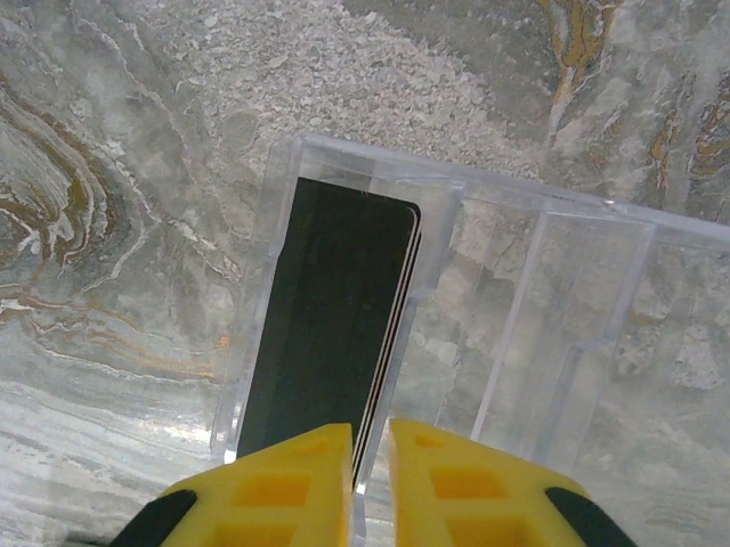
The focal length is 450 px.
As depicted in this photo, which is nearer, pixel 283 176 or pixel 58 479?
pixel 283 176

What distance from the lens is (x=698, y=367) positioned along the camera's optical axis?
136mm

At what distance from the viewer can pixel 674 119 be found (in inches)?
4.96

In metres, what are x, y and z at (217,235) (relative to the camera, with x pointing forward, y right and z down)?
(0.140, -0.047, -0.012)

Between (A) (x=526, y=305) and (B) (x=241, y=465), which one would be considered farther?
(A) (x=526, y=305)

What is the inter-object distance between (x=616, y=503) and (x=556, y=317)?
0.218ft

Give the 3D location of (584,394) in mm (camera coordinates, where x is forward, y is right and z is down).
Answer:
(140, 69, 38)

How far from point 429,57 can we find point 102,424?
16.1 cm

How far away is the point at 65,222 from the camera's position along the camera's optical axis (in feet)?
0.469

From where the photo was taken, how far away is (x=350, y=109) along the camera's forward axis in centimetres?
13.2

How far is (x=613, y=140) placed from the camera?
0.128m

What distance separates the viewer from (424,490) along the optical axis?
6.4 cm

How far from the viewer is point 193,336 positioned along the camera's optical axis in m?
0.146

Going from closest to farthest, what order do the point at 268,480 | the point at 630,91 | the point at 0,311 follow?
the point at 268,480 → the point at 630,91 → the point at 0,311

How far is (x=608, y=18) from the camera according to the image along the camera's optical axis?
0.123 metres

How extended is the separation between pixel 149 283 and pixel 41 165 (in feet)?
0.165

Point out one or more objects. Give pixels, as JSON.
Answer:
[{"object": "clear tray", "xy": [548, 309]}, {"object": "credit cards", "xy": [332, 309]}]

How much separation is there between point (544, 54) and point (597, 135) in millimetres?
28
